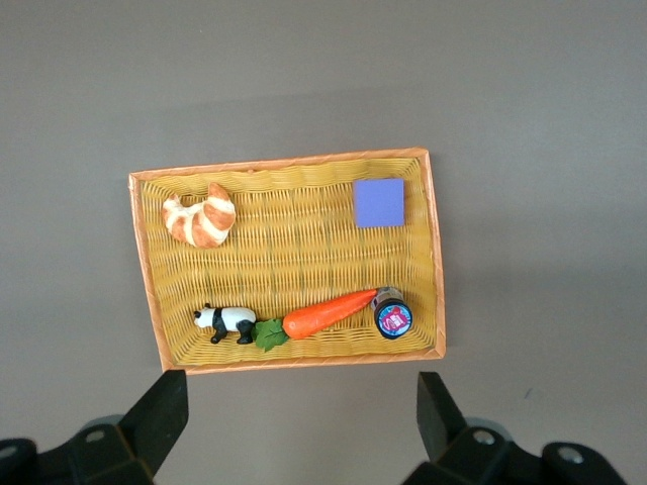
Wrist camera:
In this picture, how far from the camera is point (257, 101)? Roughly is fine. 22 in
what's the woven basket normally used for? it's normally used for holding or carrying things.
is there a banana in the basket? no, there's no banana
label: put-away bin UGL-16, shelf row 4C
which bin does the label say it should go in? bin UGL-16
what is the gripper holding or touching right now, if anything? it isn't holding or touching anything.
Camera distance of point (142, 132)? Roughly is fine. 22 in
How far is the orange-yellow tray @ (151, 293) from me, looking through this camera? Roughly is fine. 21 in
